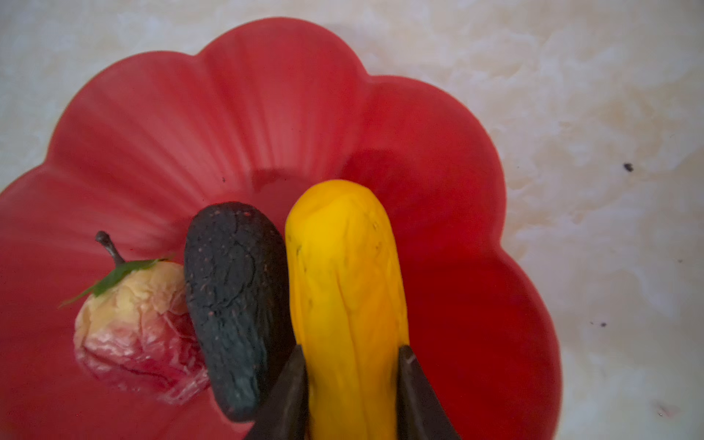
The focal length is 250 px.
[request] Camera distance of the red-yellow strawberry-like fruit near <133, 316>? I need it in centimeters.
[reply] 10.4 centimeters
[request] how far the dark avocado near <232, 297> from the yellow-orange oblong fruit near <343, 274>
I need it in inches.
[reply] 1.9 inches
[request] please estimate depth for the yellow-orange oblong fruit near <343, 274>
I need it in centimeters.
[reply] 7.7 centimeters
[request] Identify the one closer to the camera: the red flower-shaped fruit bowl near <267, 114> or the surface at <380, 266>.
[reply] the surface at <380, 266>
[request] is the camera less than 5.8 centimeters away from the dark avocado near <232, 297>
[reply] no
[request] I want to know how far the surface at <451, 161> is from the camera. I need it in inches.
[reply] 4.1 inches
